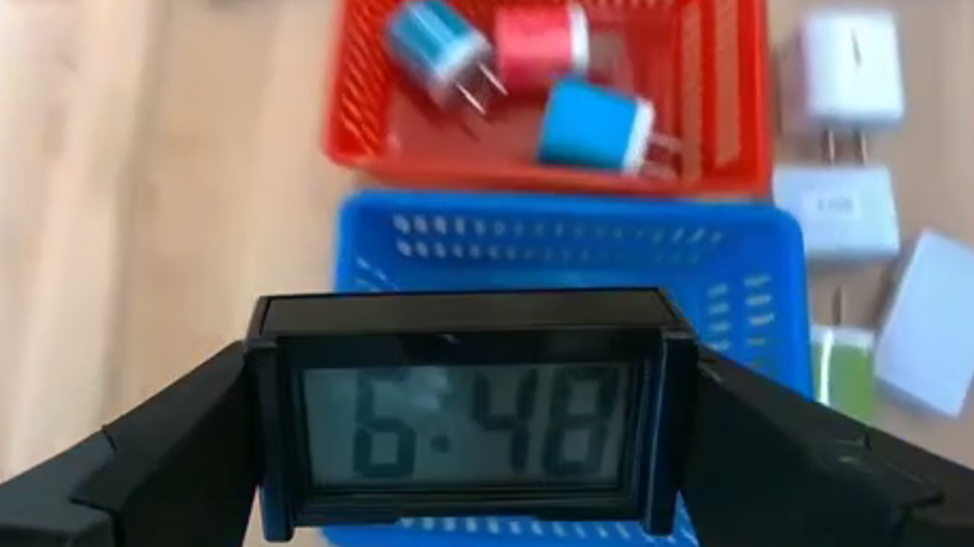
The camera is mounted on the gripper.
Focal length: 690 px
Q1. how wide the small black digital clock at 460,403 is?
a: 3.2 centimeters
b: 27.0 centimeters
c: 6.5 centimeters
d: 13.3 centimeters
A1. a

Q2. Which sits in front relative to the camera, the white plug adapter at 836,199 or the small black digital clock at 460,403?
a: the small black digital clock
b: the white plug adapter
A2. a

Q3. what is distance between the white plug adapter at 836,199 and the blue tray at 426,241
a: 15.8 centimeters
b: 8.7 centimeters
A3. a

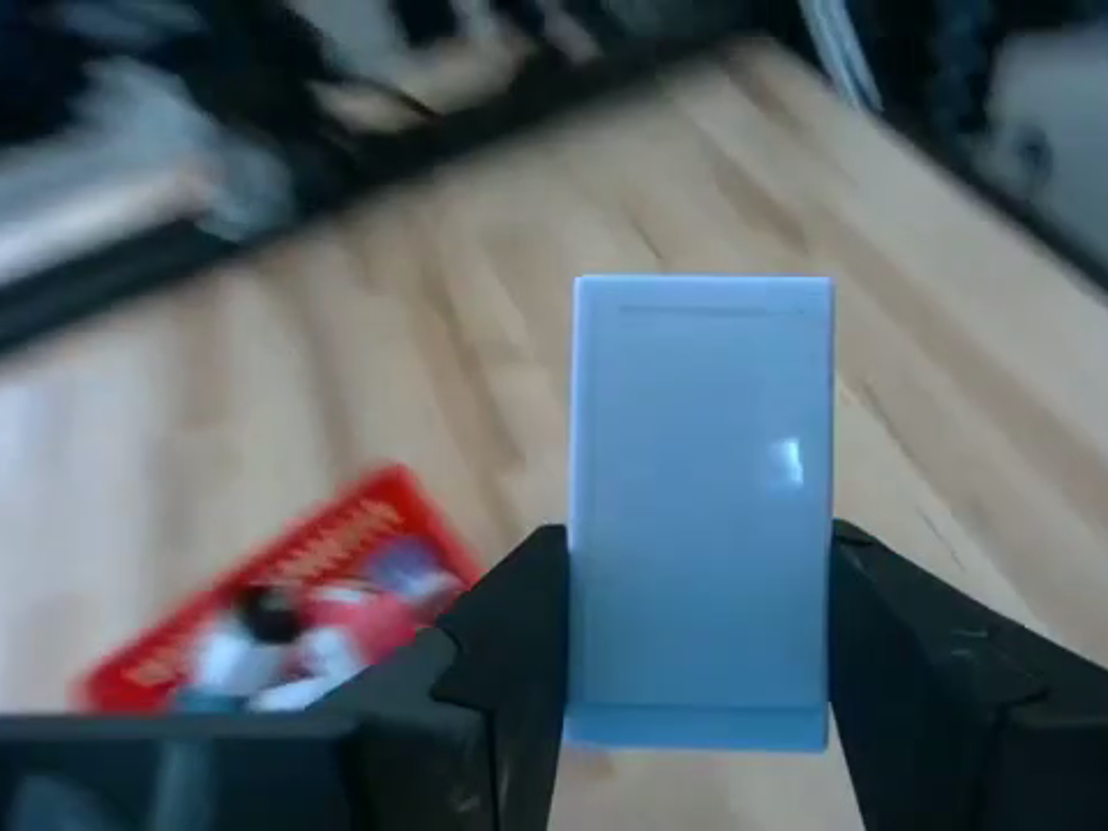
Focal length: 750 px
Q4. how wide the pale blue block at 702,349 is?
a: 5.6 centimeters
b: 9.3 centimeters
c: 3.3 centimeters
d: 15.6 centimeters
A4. c

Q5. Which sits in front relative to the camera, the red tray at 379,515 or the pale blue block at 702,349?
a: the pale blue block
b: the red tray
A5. a

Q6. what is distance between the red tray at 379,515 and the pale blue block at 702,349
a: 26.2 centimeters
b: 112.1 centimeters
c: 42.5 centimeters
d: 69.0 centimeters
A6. a

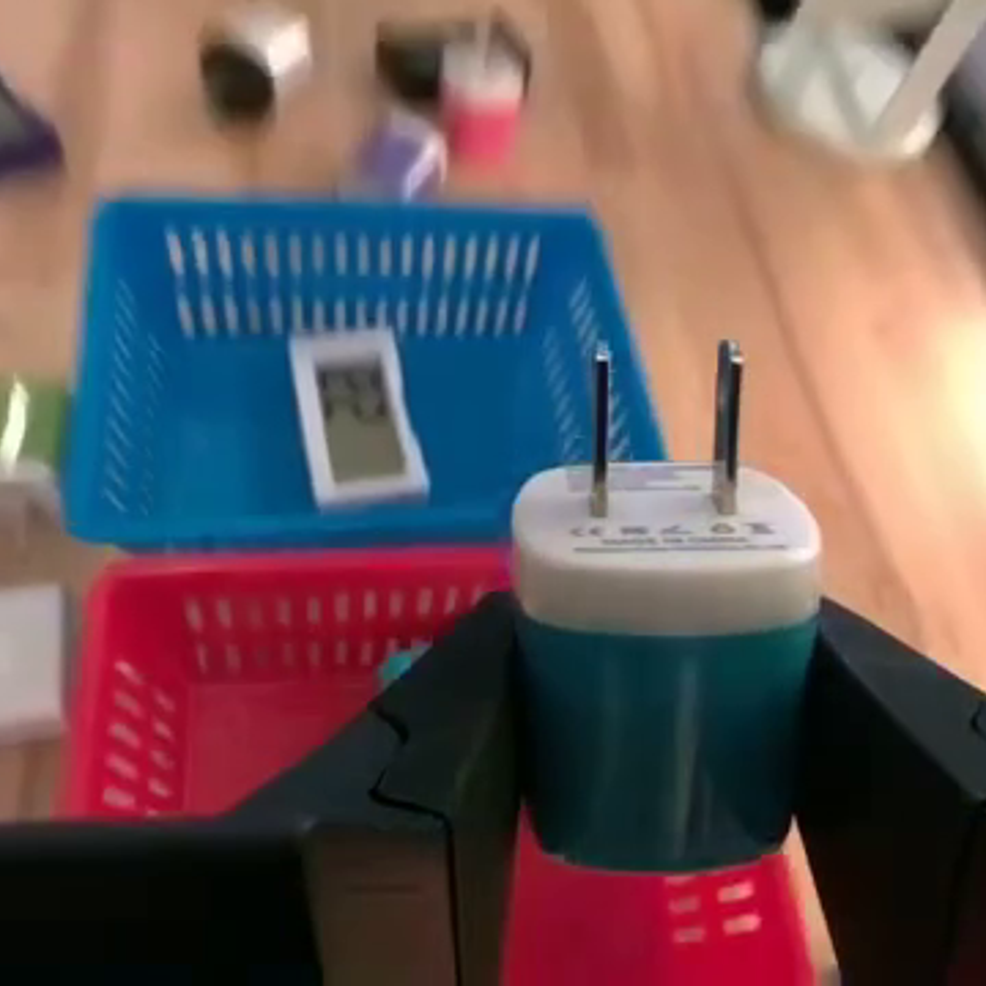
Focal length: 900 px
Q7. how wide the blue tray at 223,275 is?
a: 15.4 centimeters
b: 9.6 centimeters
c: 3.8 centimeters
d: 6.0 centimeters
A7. a

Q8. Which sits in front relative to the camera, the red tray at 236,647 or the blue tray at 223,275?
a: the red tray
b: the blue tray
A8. a

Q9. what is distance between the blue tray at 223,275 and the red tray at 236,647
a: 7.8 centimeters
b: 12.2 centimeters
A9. b

